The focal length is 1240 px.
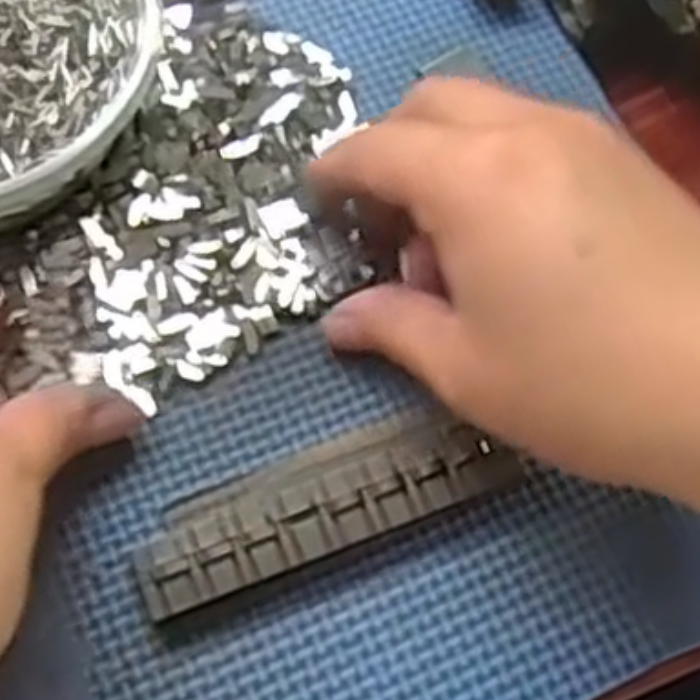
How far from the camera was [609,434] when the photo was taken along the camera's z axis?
0.264 meters

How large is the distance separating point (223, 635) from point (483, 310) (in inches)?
4.08

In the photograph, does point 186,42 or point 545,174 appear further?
point 186,42

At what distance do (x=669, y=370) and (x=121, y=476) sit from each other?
142mm

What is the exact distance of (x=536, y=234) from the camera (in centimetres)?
26.4

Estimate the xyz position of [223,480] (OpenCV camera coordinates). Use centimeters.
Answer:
(-3.3, 3.4, 32.2)

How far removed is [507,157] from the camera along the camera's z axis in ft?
0.888

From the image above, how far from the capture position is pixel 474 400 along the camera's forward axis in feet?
0.931

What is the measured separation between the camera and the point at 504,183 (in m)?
0.269

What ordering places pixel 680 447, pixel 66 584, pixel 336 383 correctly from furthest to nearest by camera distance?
pixel 336 383 > pixel 66 584 > pixel 680 447

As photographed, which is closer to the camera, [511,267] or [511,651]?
[511,267]

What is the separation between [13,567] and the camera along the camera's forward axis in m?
0.255

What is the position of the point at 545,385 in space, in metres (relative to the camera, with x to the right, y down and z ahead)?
(0.042, 0.007, 0.268)

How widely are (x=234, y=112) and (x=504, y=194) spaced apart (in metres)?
0.111

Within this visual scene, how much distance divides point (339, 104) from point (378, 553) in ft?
0.446

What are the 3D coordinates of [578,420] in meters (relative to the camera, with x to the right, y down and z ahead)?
(0.048, 0.015, 0.267)

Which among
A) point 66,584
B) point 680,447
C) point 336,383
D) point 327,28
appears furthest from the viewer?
point 327,28

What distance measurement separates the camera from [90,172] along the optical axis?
34.2 cm

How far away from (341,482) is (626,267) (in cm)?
9.5

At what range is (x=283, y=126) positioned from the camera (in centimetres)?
35.3

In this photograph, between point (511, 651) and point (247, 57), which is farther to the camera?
point (247, 57)

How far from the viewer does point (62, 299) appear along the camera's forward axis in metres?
0.329

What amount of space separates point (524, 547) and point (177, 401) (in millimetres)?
97
